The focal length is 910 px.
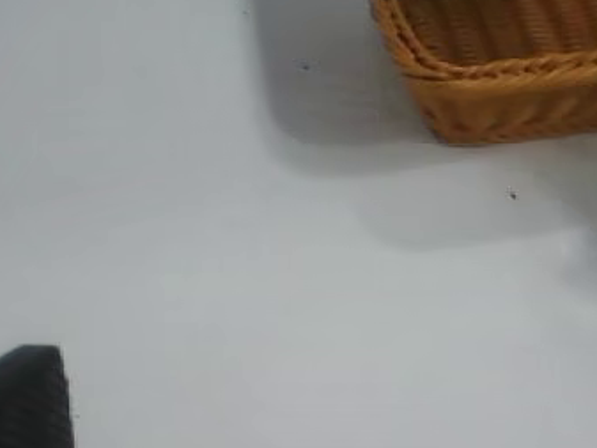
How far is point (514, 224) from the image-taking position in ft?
1.39

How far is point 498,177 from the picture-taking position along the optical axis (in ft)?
1.44

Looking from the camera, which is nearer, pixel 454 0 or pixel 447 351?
pixel 447 351

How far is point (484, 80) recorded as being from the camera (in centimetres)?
38.0

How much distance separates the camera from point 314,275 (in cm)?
41.0

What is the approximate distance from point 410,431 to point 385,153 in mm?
148

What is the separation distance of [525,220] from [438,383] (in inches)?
3.79

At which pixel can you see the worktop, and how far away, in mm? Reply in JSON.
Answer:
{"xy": [142, 160], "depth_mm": 454}

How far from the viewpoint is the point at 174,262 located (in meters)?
0.42

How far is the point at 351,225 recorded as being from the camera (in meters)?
0.43

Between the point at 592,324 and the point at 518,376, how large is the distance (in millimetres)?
43

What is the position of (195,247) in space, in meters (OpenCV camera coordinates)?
(-0.046, 0.010, 0.422)

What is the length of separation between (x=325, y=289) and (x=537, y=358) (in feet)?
0.32

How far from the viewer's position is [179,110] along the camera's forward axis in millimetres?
475

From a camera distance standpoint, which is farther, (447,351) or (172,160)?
(172,160)

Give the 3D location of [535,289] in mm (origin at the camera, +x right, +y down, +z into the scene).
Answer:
(106, 29, 401)

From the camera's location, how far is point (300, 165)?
0.45 meters

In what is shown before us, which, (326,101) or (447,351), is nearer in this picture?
(447,351)
